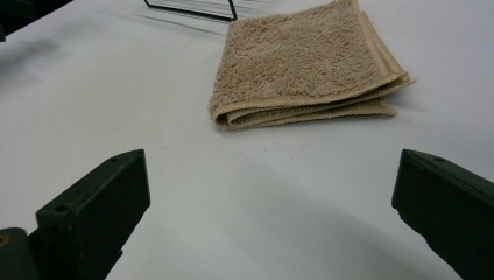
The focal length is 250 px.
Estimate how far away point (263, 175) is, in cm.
15.8
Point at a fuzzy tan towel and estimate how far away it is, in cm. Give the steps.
Pixel: (309, 67)
Edges: (218, 70), (391, 55)
Size in pixels = sqrt((391 - 218)^2 + (70 - 55)^2) = 174 px
Physical size ≈ 12.8 cm
Depth = focal length * physical size / size in pixels = 250 * 12.8 / 174 = 18.4 cm
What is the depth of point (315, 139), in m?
0.166
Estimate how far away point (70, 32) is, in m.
0.424
